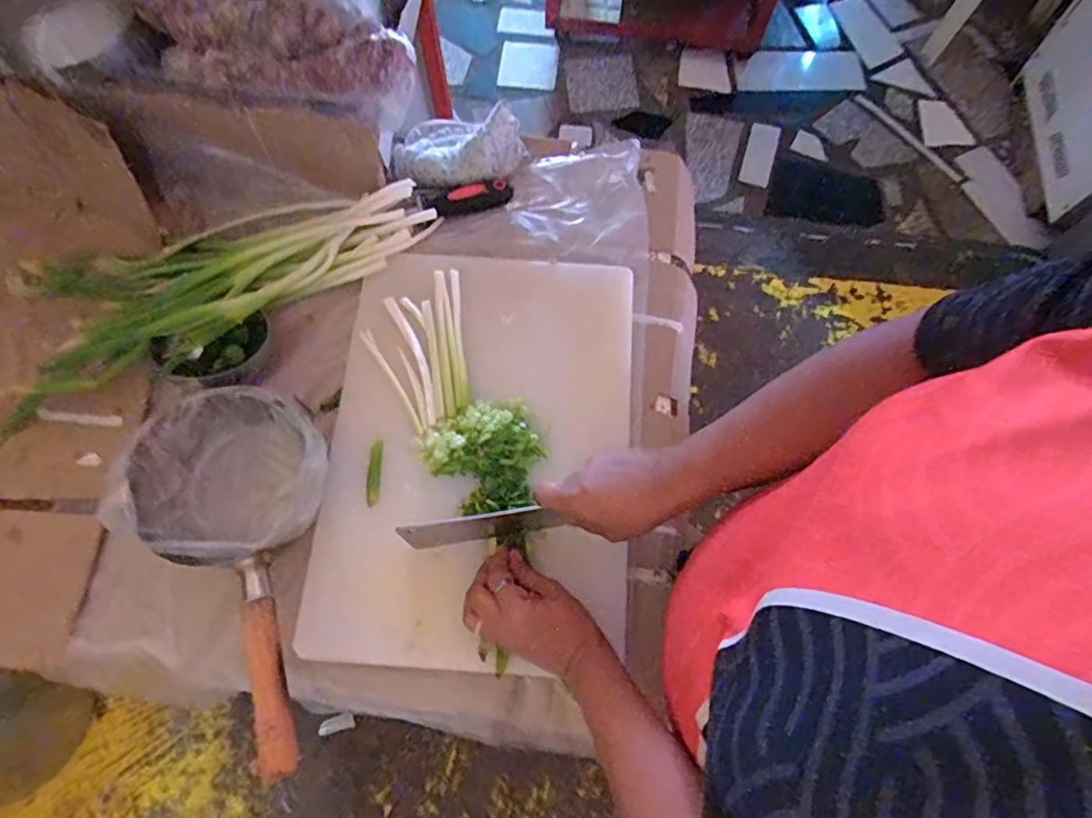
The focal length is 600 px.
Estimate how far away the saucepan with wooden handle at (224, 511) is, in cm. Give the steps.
Edge pixels: (294, 398), (258, 774)
True size: about 34.1 cm
Apparent size = sqrt((294 - 258)^2 + (774 - 398)^2) = 378 px
Depth = focal length * true size / apparent size = 600 * 34.1 / 378 = 54.1 cm
